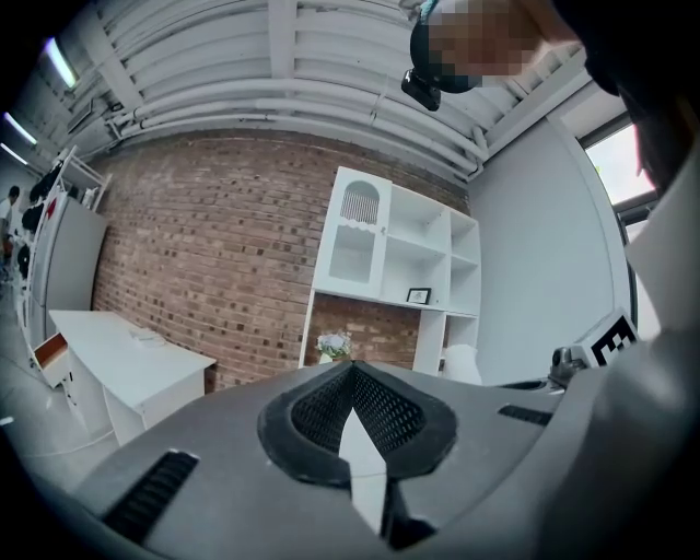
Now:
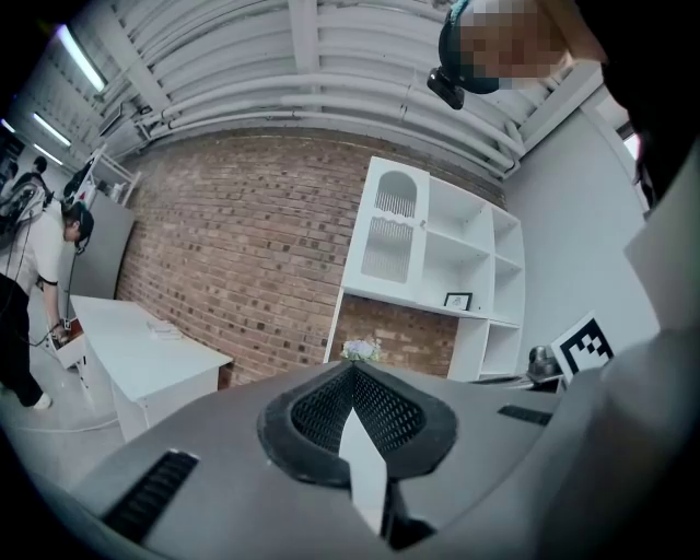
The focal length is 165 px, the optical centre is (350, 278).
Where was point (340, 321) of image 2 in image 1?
[314, 317]
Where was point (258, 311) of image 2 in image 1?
[237, 313]
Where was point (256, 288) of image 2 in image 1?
[233, 291]
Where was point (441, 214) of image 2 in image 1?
[403, 217]
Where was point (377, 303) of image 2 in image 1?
[347, 300]
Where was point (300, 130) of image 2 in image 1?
[272, 133]
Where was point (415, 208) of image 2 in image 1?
[377, 215]
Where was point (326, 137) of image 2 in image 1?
[298, 140]
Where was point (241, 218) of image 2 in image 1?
[215, 223]
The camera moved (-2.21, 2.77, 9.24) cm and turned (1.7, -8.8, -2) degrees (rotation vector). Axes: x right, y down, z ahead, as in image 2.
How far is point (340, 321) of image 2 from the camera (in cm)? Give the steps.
Same point in image 1: (314, 317)
Lens distortion: small
With the camera's turn undone = (314, 317) rotated by (-1.7, 8.8, 2) degrees = (338, 320)
Shift in x = 338 − 340 = -2 px, too small to triangulate
Depth ≈ 86.2 cm
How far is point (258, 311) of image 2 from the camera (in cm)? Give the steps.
Same point in image 1: (237, 313)
Lens distortion: too large to triangulate
Depth ≈ 83.4 cm
